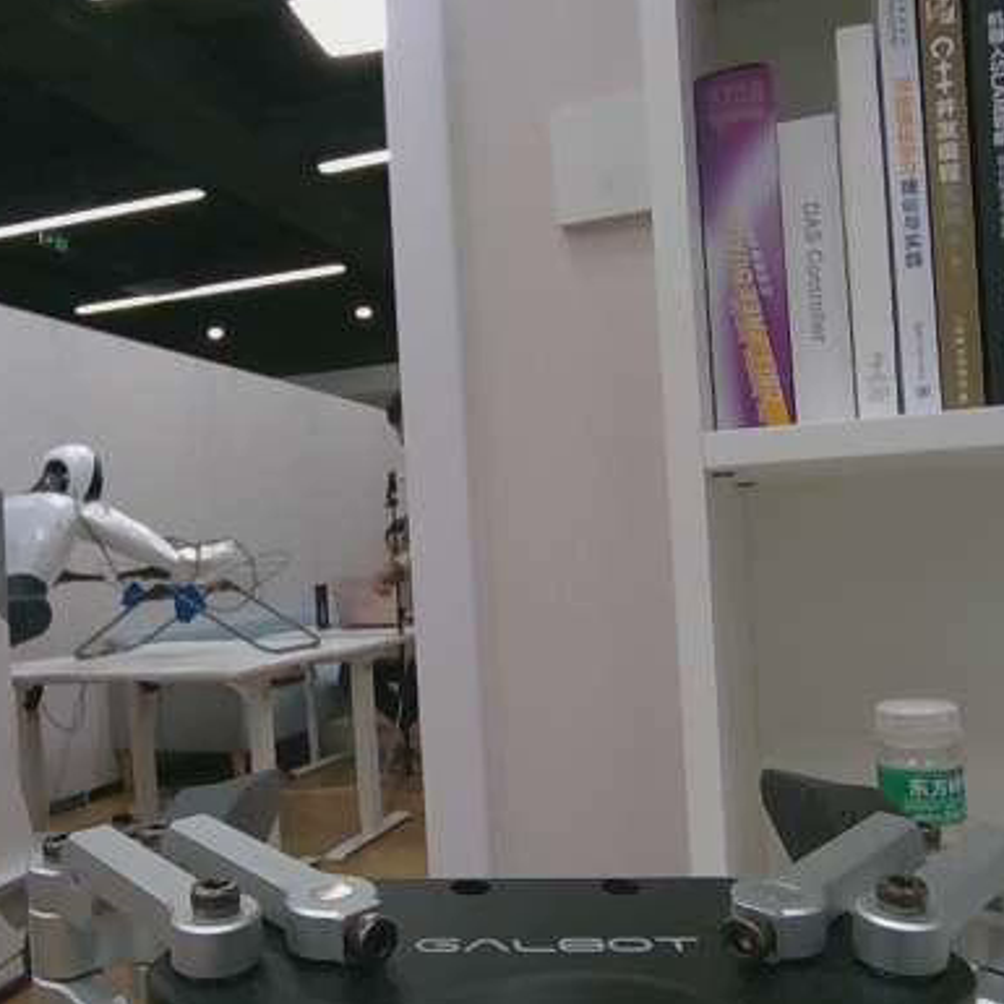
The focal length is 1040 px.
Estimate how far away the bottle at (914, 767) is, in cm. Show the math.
True size: about 3.9 cm
Opposite edges: (876, 770), (962, 765)
Size in the image = sqrt((962 - 876)^2 + (770 - 765)^2) = 86 px
Depth = focal length * true size / size in the image = 1040 * 3.9 / 86 = 47.2 cm
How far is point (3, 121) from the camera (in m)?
6.197
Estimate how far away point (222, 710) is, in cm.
444.4
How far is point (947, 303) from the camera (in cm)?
51.5
